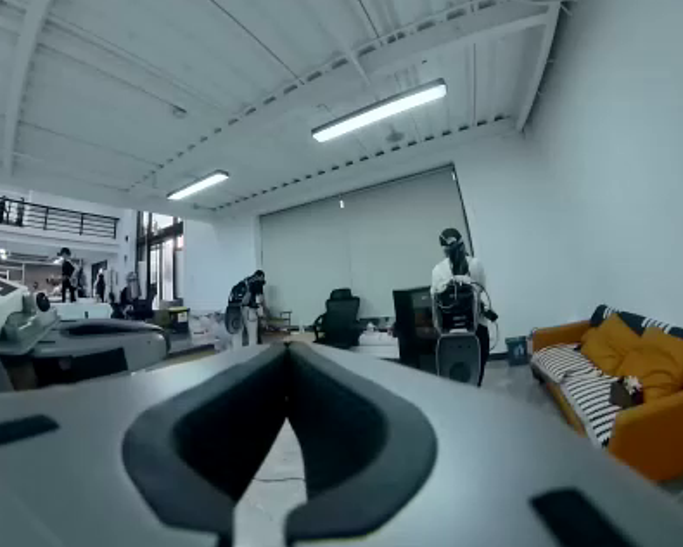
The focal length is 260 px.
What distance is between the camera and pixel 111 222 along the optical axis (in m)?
4.922

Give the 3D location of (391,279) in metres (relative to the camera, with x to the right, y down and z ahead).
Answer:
(0.763, 0.100, 4.084)

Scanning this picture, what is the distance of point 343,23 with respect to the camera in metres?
1.338

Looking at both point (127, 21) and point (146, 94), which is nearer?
point (127, 21)

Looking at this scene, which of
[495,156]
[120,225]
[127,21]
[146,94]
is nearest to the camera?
[127,21]

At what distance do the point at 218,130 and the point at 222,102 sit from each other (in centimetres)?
49.3

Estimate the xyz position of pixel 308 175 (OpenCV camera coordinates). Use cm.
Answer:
(-52.5, -164.1, 417.3)

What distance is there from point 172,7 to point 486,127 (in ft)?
12.656

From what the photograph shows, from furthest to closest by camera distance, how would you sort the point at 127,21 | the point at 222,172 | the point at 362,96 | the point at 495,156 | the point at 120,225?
1. the point at 120,225
2. the point at 495,156
3. the point at 222,172
4. the point at 362,96
5. the point at 127,21

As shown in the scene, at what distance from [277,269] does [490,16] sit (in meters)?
4.636

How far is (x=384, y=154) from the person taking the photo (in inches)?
147.69

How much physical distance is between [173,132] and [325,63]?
5.975 feet

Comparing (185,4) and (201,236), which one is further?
(201,236)

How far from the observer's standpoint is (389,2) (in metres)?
1.206

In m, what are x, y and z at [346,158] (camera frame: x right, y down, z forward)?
(0.121, -1.714, 3.702)

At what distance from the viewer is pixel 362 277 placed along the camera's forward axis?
4.257m

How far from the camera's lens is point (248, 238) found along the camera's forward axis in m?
4.921

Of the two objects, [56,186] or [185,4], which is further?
[56,186]

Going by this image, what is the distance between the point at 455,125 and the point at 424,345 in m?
2.802

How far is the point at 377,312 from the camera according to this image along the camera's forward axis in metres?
4.187

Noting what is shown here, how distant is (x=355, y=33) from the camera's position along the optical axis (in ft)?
4.768

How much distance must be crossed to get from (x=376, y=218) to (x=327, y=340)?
6.514ft

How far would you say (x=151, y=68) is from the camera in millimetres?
1260
